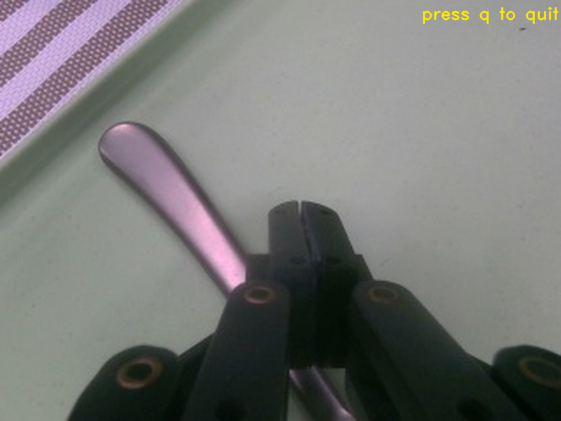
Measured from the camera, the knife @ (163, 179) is 119 millimetres away.
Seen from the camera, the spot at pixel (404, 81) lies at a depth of 135 millimetres.
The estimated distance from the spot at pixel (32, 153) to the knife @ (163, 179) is 41 millimetres.
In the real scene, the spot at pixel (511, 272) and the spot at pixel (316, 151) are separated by 70 millimetres, point to point.
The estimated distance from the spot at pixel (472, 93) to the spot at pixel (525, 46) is 30 millimetres.
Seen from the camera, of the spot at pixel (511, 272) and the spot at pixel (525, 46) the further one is the spot at pixel (525, 46).
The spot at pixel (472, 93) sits 135 millimetres from the camera.
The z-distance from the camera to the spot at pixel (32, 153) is 114 millimetres.
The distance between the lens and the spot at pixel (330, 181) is 123 millimetres.
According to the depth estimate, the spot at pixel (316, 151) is 126 millimetres from the camera.
